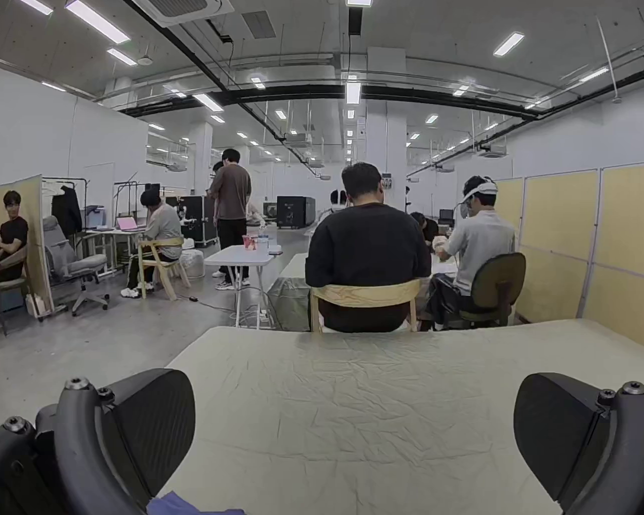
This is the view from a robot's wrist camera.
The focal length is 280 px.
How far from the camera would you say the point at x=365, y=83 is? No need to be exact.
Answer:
The depth is 227 in.
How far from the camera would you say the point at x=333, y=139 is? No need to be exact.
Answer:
The depth is 284 in.
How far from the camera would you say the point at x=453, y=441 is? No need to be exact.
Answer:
The depth is 23 in.
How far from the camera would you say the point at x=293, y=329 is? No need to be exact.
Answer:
The depth is 89 in.
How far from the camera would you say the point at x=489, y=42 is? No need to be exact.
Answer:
The depth is 166 in.
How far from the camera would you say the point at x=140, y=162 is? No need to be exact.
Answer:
The depth is 214 in.
